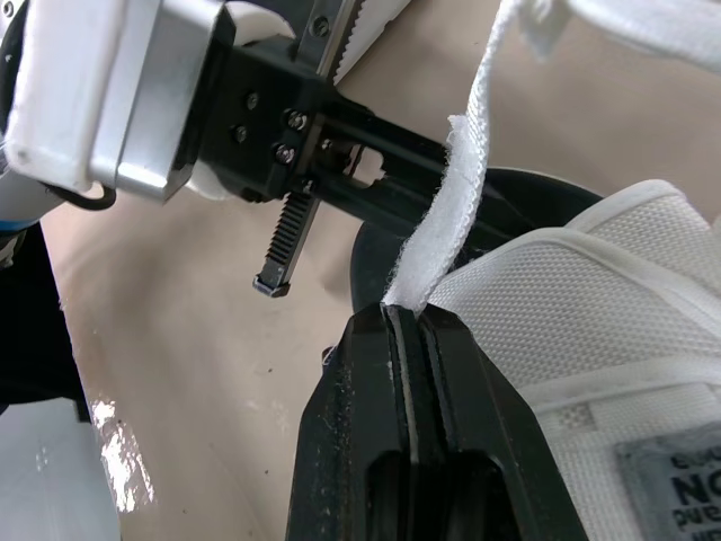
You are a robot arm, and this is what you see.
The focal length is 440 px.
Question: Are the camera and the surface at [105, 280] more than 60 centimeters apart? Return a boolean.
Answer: False

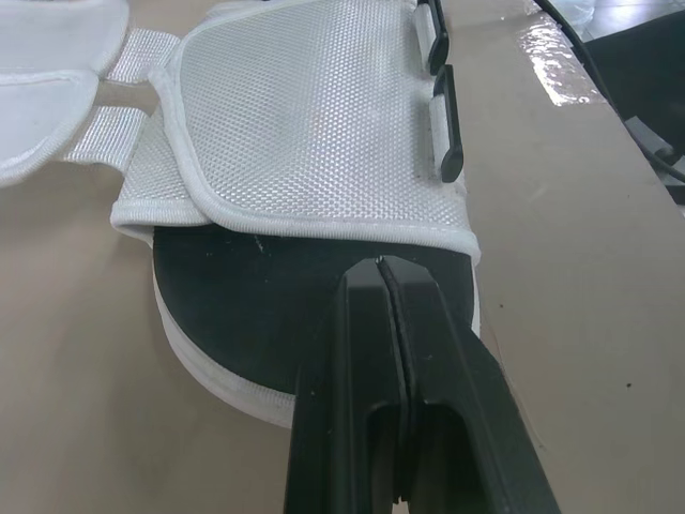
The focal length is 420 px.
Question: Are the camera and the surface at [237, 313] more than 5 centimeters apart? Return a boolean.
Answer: True

